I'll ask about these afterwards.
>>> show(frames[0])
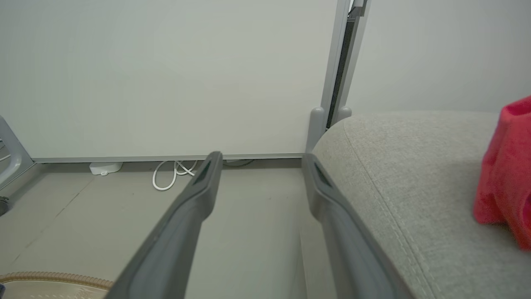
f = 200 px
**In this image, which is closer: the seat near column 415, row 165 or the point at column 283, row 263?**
The seat near column 415, row 165

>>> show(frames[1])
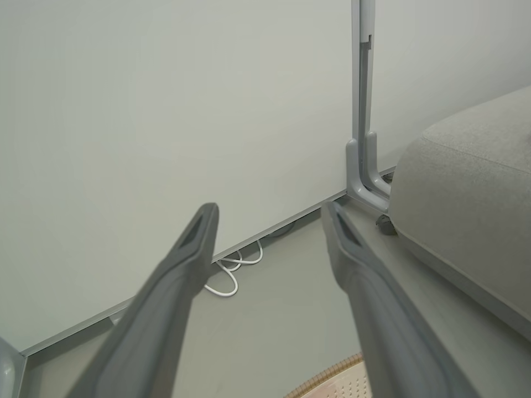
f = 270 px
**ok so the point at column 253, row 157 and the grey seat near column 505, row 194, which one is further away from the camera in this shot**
The point at column 253, row 157

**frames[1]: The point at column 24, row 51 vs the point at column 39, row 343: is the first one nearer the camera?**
Yes

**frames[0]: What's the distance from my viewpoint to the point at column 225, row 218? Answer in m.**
0.564 m

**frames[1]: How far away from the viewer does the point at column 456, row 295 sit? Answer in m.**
0.586 m

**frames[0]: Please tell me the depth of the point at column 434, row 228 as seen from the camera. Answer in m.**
0.145 m

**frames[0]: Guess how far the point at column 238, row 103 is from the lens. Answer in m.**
0.573 m

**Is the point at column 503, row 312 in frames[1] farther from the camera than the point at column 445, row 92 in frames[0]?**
No

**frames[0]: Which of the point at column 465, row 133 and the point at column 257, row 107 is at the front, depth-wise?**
The point at column 465, row 133

